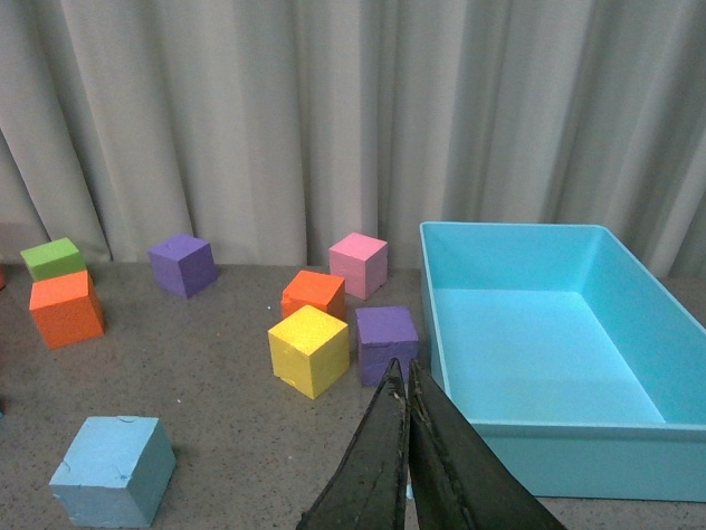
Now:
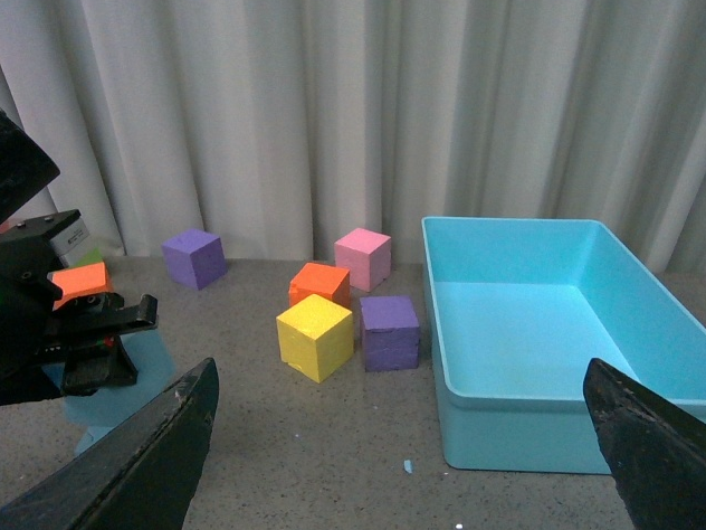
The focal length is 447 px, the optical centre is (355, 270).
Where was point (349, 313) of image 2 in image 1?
[344, 326]
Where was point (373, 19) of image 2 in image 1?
[369, 15]
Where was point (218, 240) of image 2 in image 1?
[207, 246]
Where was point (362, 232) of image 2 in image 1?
[358, 237]
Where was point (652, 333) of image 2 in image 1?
[661, 346]
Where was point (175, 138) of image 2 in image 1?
[162, 139]
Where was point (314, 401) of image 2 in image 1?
[308, 420]
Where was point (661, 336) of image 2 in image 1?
[671, 349]
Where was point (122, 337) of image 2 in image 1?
moved
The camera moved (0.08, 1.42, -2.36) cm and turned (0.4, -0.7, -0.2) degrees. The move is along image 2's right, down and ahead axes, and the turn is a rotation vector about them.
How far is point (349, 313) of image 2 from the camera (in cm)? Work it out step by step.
Same point in image 1: (344, 326)
Lens distortion: small
Without the rotation = (344, 326) rotated by (-0.4, 0.7, 0.2) degrees = (349, 329)
Shift in y = 329 − 313 = 16 px
Pixels from centre = 329 − 270 = 59 px
Depth = (focal length × move down − pixels from centre × move ahead) ÷ shift = (447 × 1.42 − 59 × (-2.36)) ÷ 16 = (634.74 − (-139.24)) ÷ 16 = 773.98 ÷ 16 = 48.4 cm
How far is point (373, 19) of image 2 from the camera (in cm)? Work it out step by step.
Same point in image 1: (369, 15)
Lens distortion: small
Without the rotation = (369, 15) rotated by (-0.4, 0.7, 0.2) degrees = (375, 19)
Shift in x = 375 − 373 = 2 px, too small to triangulate
Depth ≈ 54.4 cm
